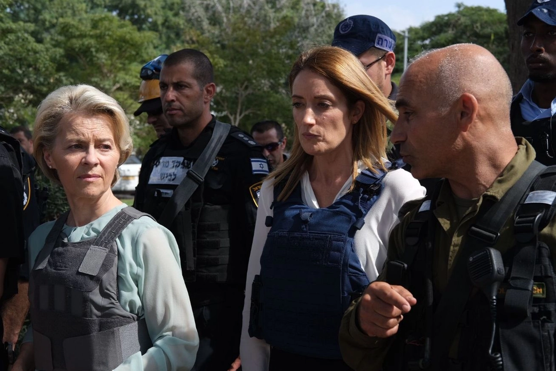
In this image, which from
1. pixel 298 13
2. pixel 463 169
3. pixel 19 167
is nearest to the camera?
pixel 463 169

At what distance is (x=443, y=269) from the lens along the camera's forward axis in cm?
210

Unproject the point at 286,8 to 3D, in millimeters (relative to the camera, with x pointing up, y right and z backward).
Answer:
(10676, 484, -39312)

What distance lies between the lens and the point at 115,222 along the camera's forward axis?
2557mm

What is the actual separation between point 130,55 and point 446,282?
24296mm

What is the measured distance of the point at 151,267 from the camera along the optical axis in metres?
2.48

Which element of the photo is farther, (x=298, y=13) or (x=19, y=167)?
(x=298, y=13)

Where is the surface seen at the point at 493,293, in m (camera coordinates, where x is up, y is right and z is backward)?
(-0.30, 0.61, -1.84)

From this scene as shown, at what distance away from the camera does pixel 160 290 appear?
2.48m

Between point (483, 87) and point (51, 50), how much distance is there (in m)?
24.1

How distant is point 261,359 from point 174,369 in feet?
1.86

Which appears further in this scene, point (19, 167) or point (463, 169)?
point (19, 167)

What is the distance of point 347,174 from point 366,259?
45 cm

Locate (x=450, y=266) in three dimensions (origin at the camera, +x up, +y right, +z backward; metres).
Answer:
(-0.26, 0.54, -2.05)

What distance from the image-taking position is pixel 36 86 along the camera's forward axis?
79.4 feet

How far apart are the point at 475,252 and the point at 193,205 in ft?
7.69

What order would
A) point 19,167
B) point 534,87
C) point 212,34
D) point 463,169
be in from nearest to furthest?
1. point 463,169
2. point 19,167
3. point 534,87
4. point 212,34

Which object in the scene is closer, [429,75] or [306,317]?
[429,75]

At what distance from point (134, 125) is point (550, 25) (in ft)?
75.8

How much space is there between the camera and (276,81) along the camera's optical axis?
2725cm

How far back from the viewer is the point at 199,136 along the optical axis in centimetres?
430

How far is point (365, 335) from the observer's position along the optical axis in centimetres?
213

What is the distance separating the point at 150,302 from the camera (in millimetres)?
2480
